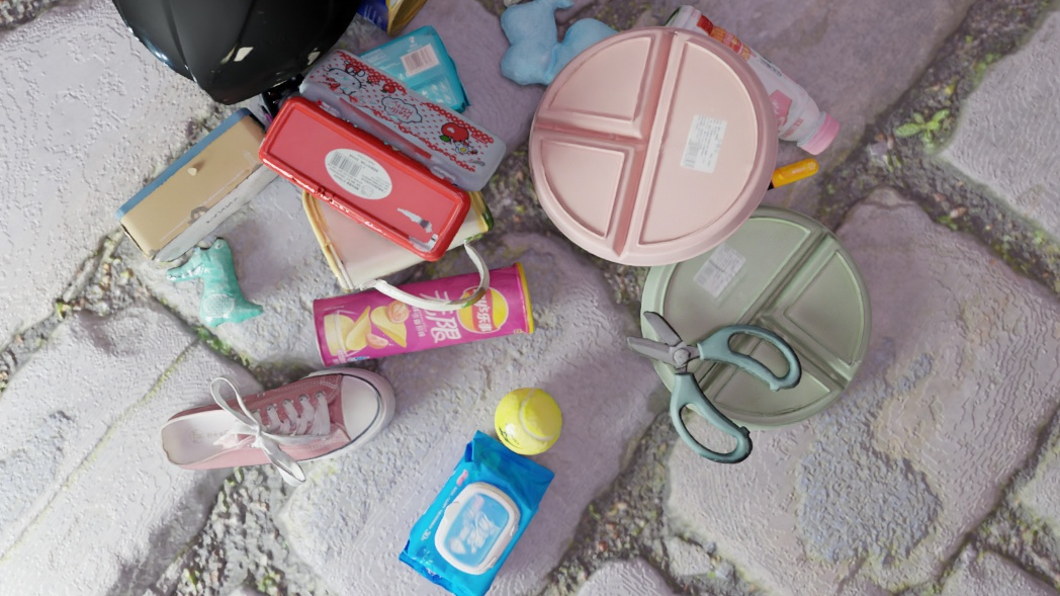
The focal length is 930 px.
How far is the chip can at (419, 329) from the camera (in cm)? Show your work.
Edges: (315, 332), (529, 296)
True size across the line of sight ≈ 21.5 cm
Size in the image = sqrt((529 - 315)^2 + (332 - 296)^2) = 217 px
Depth = focal length * true size / size in the image = 930 * 21.5 / 217 = 92.1 cm
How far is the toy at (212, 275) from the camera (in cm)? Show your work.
Edges: (196, 247), (236, 323)
True size across the line of sight ≈ 8.8 cm
Size in the image = sqrt((236 - 196)^2 + (323 - 247)^2) = 86 px
Depth = focal length * true size / size in the image = 930 * 8.8 / 86 = 95.2 cm
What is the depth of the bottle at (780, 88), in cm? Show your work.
Edges: (678, 8), (826, 147)
True size across the line of sight ≈ 20.2 cm
Size in the image = sqrt((826 - 678)^2 + (147 - 8)^2) = 203 px
Depth = focal length * true size / size in the image = 930 * 20.2 / 203 = 92.5 cm
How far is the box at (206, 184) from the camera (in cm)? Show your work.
Edges: (132, 240), (264, 128)
True size across the line of sight ≈ 17.3 cm
Size in the image = sqrt((264 - 132)^2 + (240 - 128)^2) = 173 px
Depth = focal length * true size / size in the image = 930 * 17.3 / 173 = 93.0 cm
